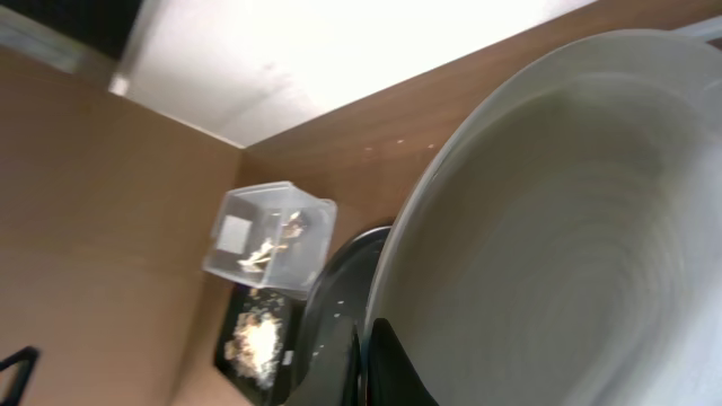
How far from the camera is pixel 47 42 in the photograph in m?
0.901

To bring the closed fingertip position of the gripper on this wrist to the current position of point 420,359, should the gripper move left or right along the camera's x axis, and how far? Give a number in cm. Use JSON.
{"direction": "right", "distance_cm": 1.8}

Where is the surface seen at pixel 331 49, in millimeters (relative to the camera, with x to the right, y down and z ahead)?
(-44, -255, 607)

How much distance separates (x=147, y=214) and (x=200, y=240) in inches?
6.39

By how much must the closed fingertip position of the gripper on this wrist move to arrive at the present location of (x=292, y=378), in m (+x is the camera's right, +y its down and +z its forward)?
(-0.104, 0.248, 0.491)

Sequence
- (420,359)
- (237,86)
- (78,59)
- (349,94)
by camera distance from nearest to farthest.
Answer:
1. (420,359)
2. (349,94)
3. (237,86)
4. (78,59)

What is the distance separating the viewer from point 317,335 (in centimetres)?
59.7

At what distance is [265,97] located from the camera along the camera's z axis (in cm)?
82.4

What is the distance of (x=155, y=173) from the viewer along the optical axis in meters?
1.033

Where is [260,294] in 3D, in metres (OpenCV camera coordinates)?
(-0.210, 0.199, 0.785)

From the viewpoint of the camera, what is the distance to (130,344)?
0.971 m

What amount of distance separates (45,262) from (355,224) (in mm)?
798

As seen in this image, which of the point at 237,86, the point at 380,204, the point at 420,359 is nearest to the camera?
the point at 420,359

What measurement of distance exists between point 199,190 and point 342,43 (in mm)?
723

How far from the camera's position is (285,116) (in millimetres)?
896

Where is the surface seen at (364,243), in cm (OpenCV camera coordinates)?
(1.1, 6.3, 56.9)

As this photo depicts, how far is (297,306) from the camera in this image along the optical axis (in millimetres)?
662

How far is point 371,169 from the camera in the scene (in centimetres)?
63.7

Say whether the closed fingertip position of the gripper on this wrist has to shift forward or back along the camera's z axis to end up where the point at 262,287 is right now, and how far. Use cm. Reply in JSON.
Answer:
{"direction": "forward", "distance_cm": 48.3}

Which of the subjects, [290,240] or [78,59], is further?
[78,59]

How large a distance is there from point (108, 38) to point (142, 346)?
2.634 feet

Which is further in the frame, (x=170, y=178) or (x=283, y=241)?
(x=170, y=178)

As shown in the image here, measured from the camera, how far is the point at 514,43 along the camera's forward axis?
1.592ft

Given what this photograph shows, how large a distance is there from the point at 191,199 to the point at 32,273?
400 mm

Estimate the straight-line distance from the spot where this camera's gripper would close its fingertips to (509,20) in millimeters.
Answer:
501
